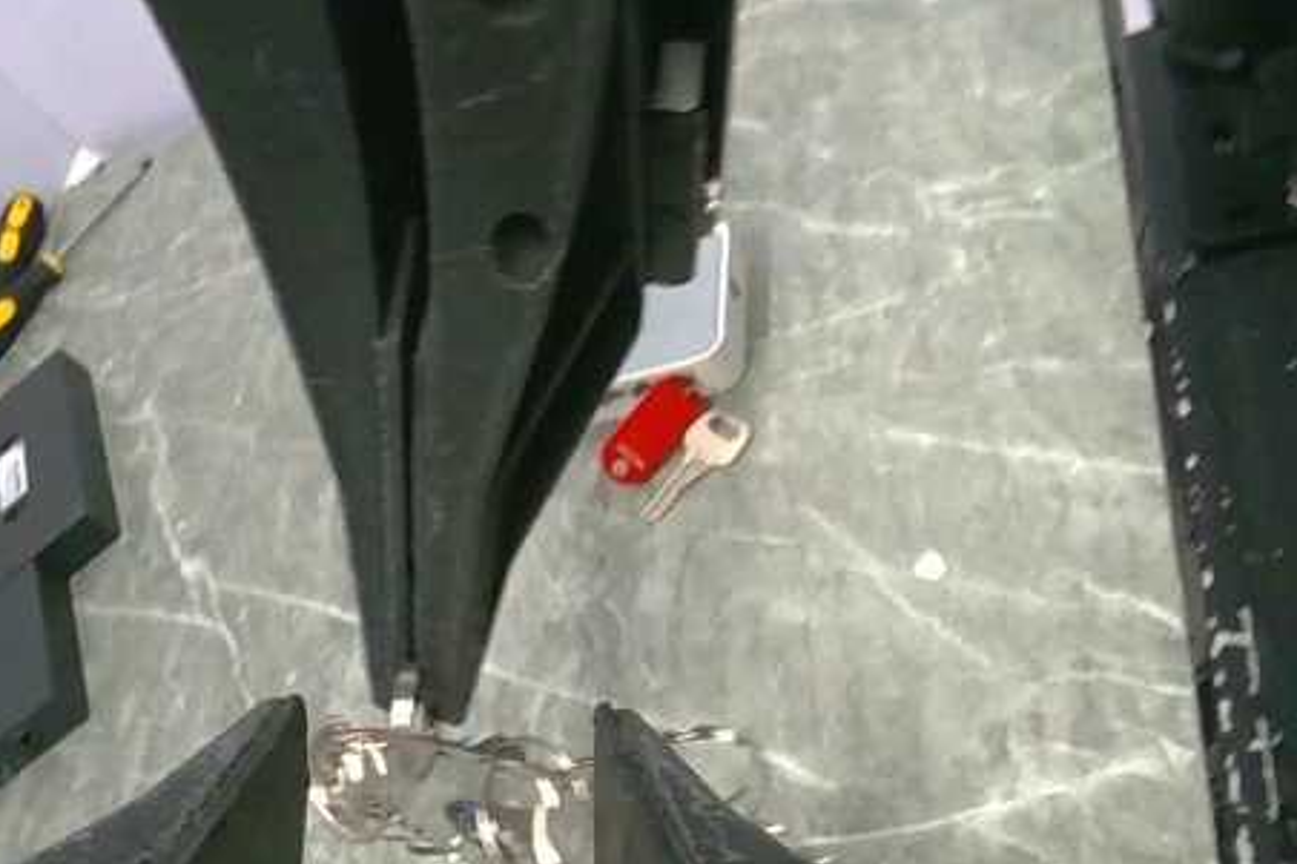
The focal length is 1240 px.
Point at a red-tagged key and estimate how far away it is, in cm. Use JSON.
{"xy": [641, 443], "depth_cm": 48.6}
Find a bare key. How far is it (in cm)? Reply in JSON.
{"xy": [718, 434], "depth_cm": 48.0}
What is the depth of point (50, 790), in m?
0.598
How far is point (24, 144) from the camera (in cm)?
92.1
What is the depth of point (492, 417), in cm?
16.4
